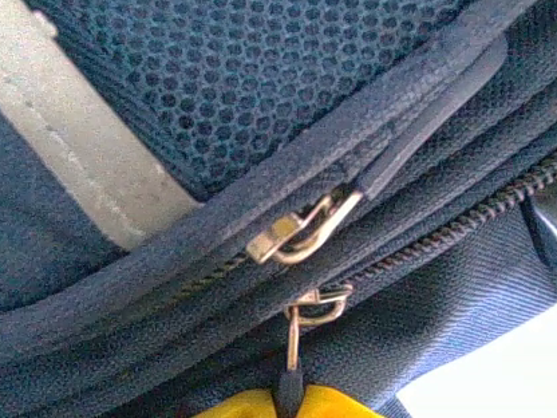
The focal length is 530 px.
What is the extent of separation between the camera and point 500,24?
0.073 m

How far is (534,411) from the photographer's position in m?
0.211

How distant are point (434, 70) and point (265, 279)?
0.040 metres

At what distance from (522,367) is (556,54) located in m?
0.165

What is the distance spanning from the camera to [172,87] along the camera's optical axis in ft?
0.263

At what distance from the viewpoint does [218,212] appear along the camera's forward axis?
74mm

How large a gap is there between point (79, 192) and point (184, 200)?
16 millimetres

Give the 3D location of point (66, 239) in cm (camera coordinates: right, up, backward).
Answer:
(-3.3, -0.5, -7.9)

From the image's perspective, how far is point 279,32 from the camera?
0.264ft

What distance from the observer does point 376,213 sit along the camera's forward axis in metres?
0.085

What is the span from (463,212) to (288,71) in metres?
0.037

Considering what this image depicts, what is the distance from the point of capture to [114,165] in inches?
3.11

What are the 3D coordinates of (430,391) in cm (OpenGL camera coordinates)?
(5.8, -6.9, -19.8)

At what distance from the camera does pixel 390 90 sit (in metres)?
0.075

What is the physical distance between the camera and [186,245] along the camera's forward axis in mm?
74

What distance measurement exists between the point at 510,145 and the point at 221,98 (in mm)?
46

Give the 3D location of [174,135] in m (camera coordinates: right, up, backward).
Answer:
(-0.016, 0.011, -0.079)

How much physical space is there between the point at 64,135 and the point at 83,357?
36 millimetres
